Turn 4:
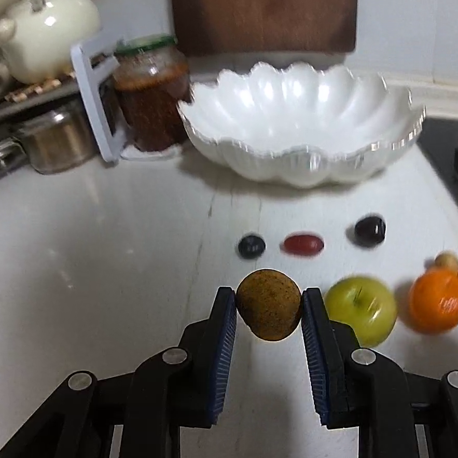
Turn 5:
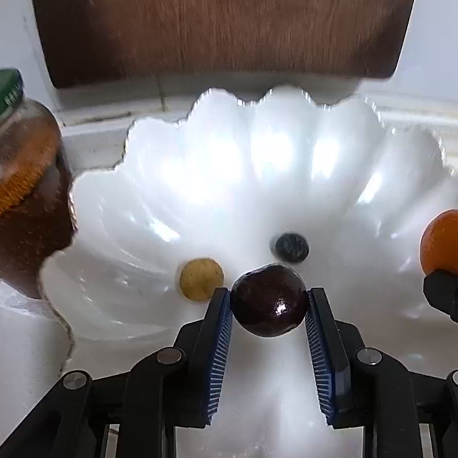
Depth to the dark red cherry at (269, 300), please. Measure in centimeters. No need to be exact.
11cm.
